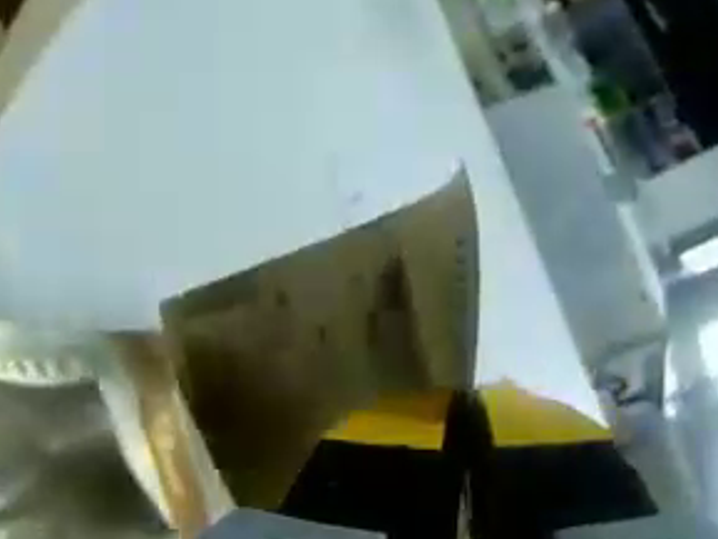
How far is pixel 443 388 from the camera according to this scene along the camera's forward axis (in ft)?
0.40

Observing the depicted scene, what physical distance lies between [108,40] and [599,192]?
1020 millimetres

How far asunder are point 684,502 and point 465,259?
5.371 feet

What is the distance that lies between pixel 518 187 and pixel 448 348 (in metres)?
1.07

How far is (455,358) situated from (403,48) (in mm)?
798

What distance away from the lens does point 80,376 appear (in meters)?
0.24

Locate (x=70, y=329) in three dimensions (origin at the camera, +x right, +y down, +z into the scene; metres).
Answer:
(-0.153, 0.039, 0.250)

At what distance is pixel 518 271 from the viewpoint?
2.871 feet

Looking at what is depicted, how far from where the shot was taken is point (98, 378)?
0.25 meters

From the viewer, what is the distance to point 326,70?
0.57 metres

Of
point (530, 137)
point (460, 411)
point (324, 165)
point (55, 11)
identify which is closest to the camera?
point (460, 411)

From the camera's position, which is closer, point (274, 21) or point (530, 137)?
point (274, 21)

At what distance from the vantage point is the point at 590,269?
41.16 inches

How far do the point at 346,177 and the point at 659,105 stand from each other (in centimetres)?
530.5

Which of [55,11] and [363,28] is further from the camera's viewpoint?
[363,28]

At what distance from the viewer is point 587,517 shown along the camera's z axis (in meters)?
0.07

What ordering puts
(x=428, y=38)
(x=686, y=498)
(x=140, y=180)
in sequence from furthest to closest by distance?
(x=686, y=498) → (x=428, y=38) → (x=140, y=180)

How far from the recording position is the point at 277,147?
45.2 centimetres

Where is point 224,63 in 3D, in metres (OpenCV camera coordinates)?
(-0.122, -0.172, 0.425)

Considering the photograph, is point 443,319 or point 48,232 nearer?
point 443,319

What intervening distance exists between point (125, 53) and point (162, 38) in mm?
46

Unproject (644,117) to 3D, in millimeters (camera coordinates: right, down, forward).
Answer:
(2922, -1485, 4680)

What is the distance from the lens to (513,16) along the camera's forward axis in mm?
3335
